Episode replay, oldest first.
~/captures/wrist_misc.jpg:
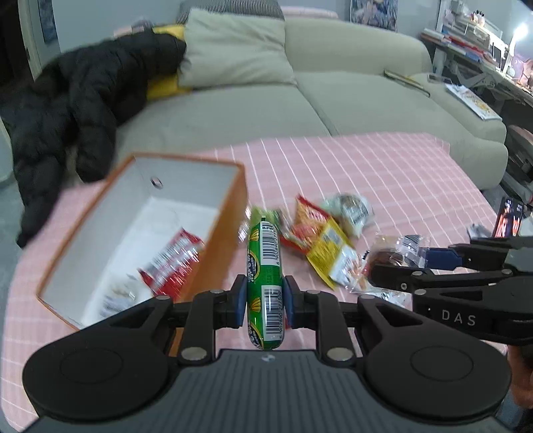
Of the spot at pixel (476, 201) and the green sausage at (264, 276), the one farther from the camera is the spot at pixel (476, 201).
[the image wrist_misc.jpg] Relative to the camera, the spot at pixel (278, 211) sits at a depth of 40.2 centimetres.
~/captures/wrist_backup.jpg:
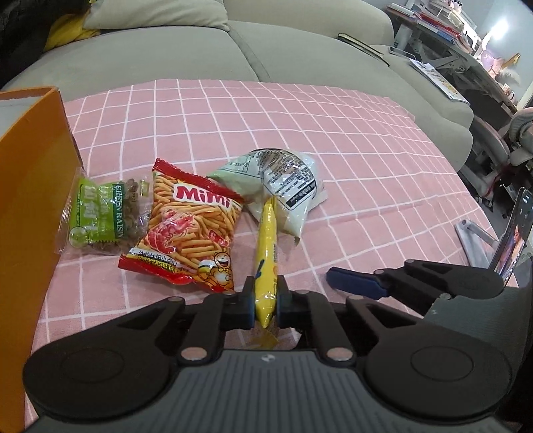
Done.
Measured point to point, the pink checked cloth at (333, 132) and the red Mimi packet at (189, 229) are 27.8 centimetres apart.
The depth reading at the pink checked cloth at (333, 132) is 34.5 centimetres.
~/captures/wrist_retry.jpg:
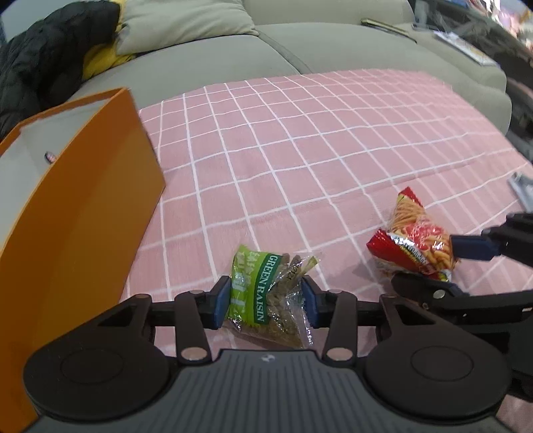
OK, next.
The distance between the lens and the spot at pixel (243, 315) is 13.6 centimetres.
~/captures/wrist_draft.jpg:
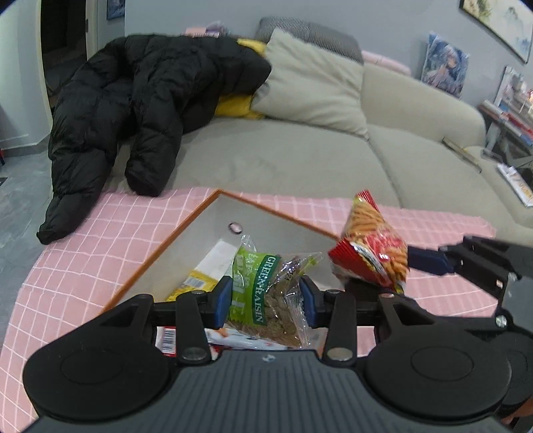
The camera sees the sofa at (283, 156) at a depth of 65.7 centimetres.
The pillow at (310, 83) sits 78.2 centimetres from the camera.
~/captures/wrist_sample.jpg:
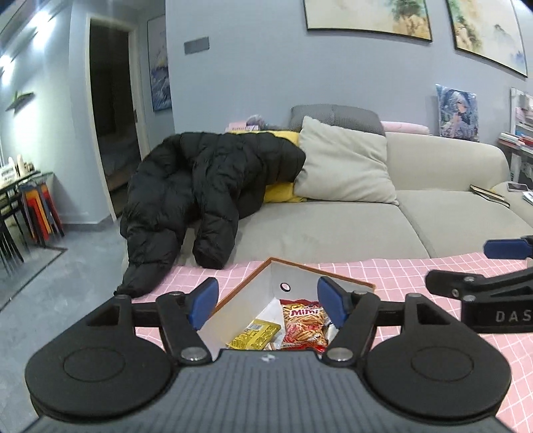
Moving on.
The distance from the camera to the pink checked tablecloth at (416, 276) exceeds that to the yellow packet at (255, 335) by 12.4 centimetres.
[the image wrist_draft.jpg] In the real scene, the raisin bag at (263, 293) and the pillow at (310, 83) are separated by 85.7 centimetres, point to point.
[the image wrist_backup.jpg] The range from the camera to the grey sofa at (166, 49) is 40.8 centimetres.
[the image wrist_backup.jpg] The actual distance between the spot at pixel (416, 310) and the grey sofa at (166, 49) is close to 60.1 centimetres.
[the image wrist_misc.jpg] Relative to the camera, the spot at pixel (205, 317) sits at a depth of 8.1 centimetres.
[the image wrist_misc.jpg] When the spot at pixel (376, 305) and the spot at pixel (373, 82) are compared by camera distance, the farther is the spot at pixel (373, 82).
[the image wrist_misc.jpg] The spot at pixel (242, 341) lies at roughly 30.2 centimetres from the camera.
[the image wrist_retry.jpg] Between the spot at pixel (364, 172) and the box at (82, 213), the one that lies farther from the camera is the spot at pixel (364, 172).
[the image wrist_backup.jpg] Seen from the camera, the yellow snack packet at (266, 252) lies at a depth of 13.8 centimetres.
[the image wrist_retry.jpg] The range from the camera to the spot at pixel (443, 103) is 35.8 centimetres.
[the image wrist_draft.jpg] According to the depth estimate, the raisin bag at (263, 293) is 13.2 centimetres from the camera.
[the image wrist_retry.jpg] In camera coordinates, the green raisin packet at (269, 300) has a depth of 13.3 centimetres.
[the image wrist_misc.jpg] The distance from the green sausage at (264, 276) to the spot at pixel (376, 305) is 6.9 centimetres.
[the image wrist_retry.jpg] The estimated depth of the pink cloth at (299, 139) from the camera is 27.8 centimetres.
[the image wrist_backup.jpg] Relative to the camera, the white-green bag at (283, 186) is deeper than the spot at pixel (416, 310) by 5.4 centimetres.
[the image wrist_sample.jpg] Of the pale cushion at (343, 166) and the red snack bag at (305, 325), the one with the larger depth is the pale cushion.
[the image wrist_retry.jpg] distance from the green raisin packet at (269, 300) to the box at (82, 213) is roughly 13.3 centimetres
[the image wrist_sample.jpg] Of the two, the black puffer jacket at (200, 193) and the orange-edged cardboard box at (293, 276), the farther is the black puffer jacket.
